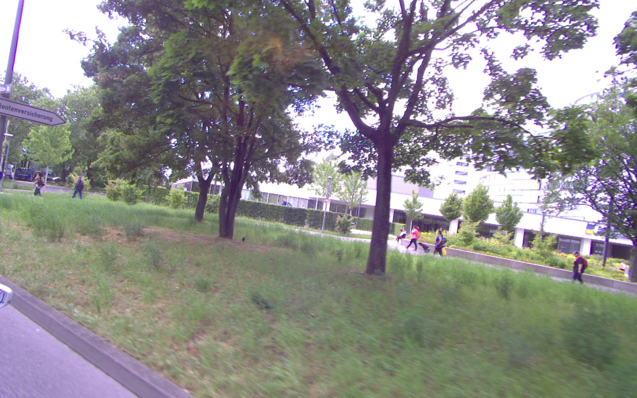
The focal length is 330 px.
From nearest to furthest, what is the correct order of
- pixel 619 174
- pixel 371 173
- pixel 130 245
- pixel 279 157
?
pixel 130 245 → pixel 279 157 → pixel 371 173 → pixel 619 174

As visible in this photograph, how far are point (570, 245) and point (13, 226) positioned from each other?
6879 centimetres

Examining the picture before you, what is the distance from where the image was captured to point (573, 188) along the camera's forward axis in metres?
18.6

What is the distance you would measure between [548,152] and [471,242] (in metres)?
14.6

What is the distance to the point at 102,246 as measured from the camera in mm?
6835

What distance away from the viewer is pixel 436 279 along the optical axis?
816 centimetres

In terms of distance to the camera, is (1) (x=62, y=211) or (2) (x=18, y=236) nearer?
(2) (x=18, y=236)

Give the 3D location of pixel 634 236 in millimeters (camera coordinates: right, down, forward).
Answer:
(16512, 1475, 17188)

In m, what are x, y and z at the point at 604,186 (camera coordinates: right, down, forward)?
(14.70, -1.08, 16.92)

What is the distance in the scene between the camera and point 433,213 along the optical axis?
49.1 meters

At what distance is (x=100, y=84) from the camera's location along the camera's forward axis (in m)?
6.76

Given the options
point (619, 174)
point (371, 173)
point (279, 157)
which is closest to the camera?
point (279, 157)

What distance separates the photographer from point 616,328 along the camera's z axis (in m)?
6.19

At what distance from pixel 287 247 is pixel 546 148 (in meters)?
8.12

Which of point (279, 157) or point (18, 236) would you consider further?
point (279, 157)

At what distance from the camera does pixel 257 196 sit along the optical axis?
1752cm

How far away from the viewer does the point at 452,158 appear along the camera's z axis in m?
11.4

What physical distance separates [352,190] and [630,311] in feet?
83.5

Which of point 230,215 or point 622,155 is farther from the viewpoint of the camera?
point 622,155

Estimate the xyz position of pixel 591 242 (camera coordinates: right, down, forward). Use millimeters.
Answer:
(40608, 5035, 49057)

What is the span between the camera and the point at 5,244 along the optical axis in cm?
605

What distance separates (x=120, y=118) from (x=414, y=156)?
914 cm

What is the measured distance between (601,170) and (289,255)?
1689 cm
